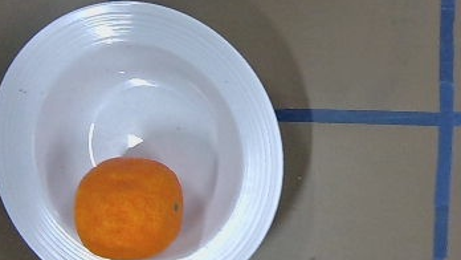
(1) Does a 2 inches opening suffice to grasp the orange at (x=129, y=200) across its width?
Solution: No
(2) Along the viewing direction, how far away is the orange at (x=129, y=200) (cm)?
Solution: 41.4 centimetres
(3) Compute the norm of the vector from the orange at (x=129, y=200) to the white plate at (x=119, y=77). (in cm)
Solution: 9.8 centimetres
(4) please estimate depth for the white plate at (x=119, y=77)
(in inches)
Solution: 18.1 inches
